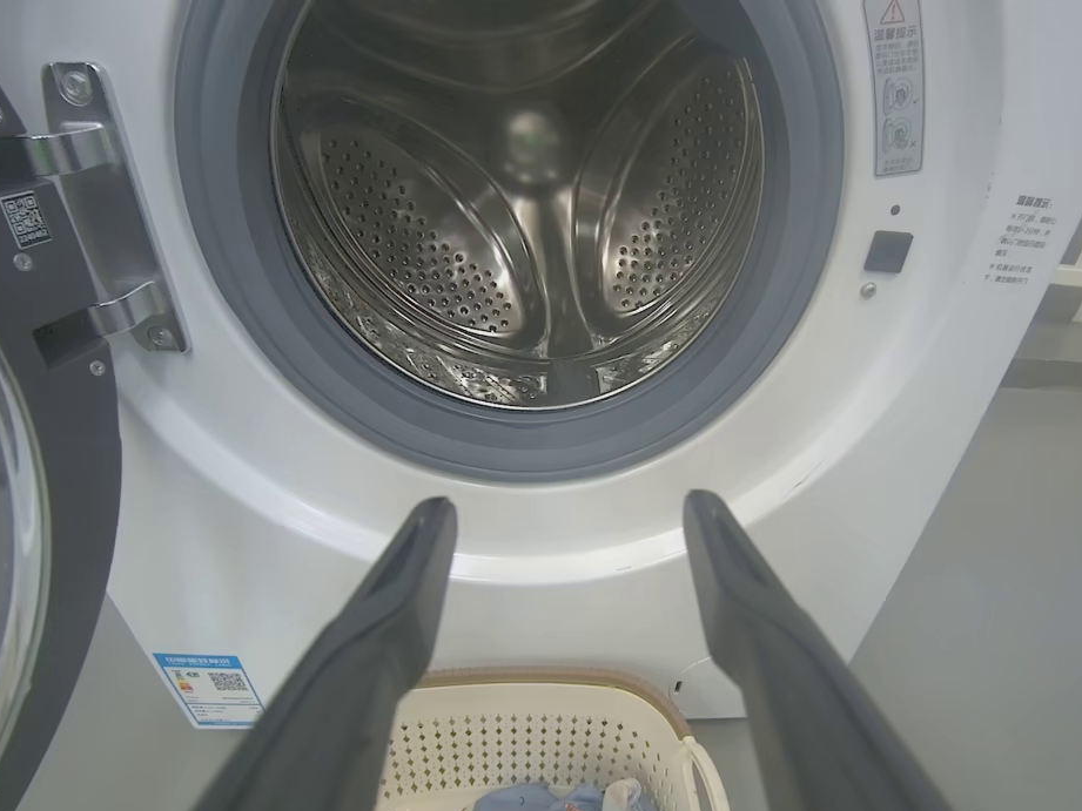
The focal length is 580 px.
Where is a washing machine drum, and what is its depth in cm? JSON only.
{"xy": [515, 232], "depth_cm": 60.4}
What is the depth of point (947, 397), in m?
0.341
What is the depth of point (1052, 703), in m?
0.577
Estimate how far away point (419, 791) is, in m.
0.465
